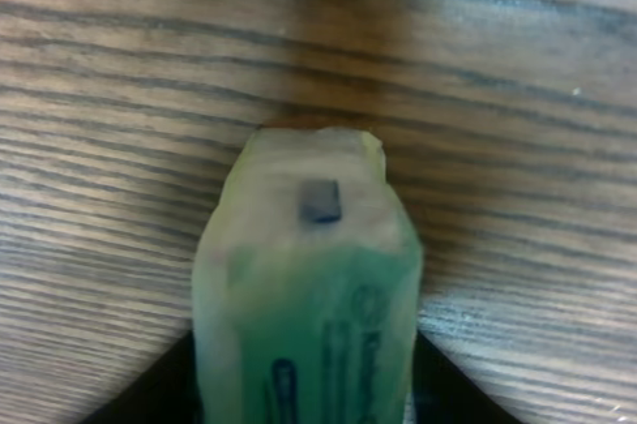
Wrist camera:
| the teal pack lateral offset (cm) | right 0.1 |
